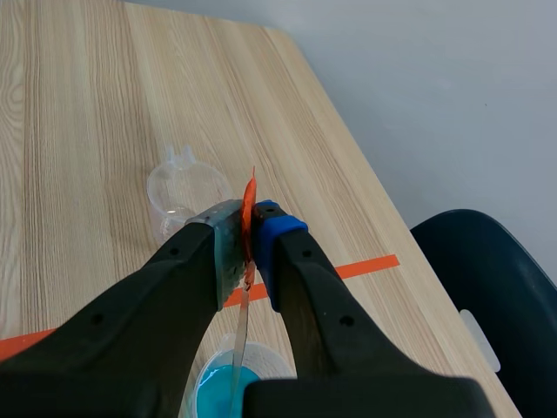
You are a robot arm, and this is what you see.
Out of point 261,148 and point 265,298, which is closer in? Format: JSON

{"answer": "point 265,298"}

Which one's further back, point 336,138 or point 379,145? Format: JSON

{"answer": "point 379,145"}

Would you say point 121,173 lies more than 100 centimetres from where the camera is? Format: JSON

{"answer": false}

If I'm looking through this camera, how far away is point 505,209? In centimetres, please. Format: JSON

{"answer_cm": 110.4}

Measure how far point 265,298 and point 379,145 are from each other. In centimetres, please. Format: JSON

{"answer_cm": 75.3}

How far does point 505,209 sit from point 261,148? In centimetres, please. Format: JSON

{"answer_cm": 92.6}

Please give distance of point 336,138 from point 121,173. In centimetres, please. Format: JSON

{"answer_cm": 40.9}

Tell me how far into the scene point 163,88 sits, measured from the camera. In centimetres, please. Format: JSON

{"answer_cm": 59.3}

